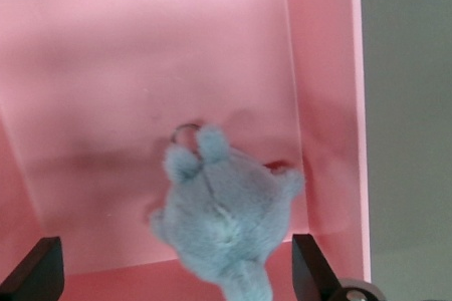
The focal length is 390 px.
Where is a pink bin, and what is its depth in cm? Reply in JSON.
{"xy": [78, 6], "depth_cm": 26.4}
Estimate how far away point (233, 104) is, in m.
0.289
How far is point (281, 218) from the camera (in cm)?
25.7
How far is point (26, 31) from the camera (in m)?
0.269
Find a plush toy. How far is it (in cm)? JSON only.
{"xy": [224, 219], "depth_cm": 24.2}
